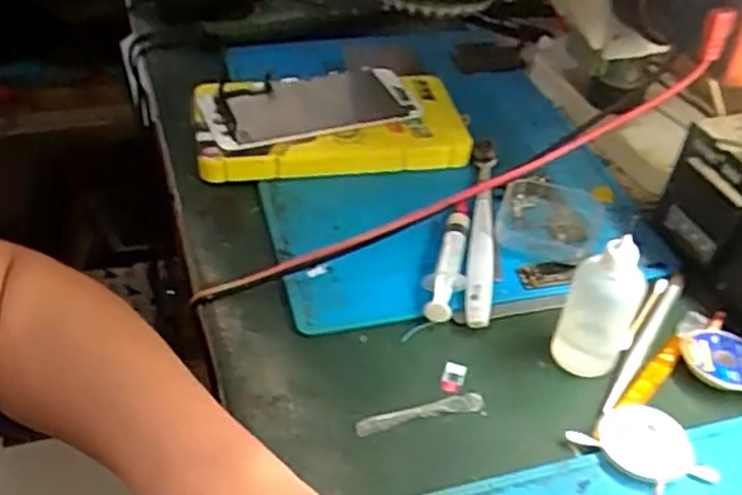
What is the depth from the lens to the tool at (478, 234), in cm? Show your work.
Edge pixels: (487, 140), (477, 329)
True span parallel to the image plane ≈ 12.2 cm
Span in the image = √((487 - 477)² + (329 - 140)²) = 189 px
Focal length ≈ 730 px
Distance from the camera = focal length · true span / span in the image = 730 · 12.2 / 189 = 47.1 cm
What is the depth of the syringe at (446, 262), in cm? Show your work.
Edge pixels: (467, 204), (425, 318)
True span parallel to the image plane ≈ 7.4 cm
Span in the image = √((467 - 425)² + (318 - 204)²) = 121 px
Distance from the camera = focal length · true span / span in the image = 730 · 7.4 / 121 = 44.6 cm
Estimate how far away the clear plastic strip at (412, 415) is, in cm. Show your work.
Edge pixels: (355, 427), (483, 400)
True span parallel to the image plane ≈ 6.7 cm
Span in the image = √((483 - 355)² + (427 - 400)²) = 131 px
Distance from the camera = focal length · true span / span in the image = 730 · 6.7 / 131 = 37.3 cm
